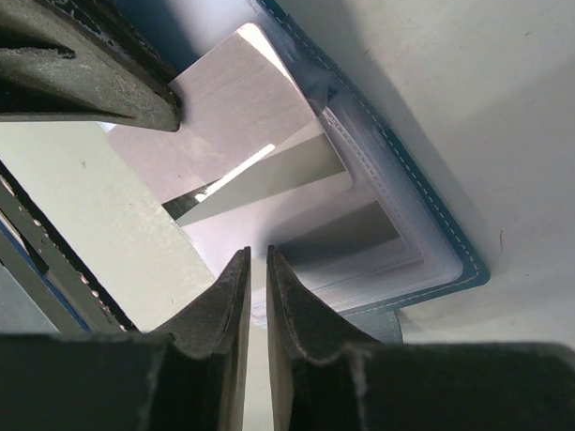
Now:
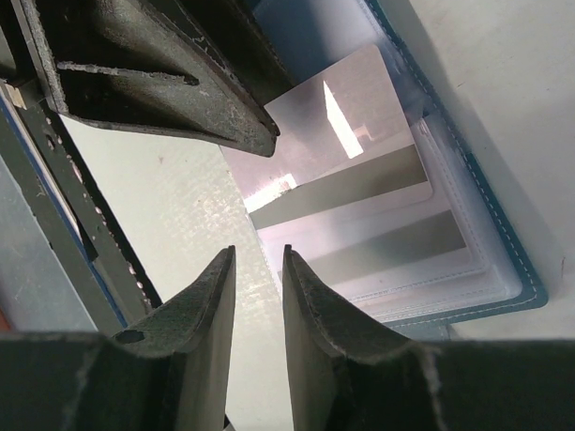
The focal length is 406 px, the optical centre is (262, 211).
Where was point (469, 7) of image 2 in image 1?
out of view
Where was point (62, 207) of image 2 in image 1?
[2, 223]
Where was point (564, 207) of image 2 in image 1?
[494, 177]
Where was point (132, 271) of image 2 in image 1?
[85, 281]
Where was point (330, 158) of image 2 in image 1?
[237, 152]
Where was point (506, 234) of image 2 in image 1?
[438, 212]
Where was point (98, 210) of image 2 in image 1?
[37, 223]
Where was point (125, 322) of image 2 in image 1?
[90, 331]
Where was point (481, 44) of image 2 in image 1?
[382, 1]
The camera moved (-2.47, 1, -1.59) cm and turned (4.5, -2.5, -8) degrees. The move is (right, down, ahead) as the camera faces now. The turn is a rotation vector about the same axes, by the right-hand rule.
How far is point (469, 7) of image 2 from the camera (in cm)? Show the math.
Match in image 1: out of view, so can't triangulate
Depth ≈ 12.2 cm
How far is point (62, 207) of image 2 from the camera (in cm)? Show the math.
Match in image 1: (2, 223)
Lens distortion: small
With the camera's turn undone = (2, 223) rotated by (-4.5, 2.5, 8) degrees = (24, 220)
Shift in x = 24 - 62 = -38 px
Pixels from centre = 24 - 262 = -238 px
Depth = (focal length · move right - pixels from centre · move ahead) / shift = (406 · (-2.47) - (-238) · (-1.59)) / (-38) = (-1002.82 - 378.42) / (-38) = -1381.24 / (-38) = 36.3 cm
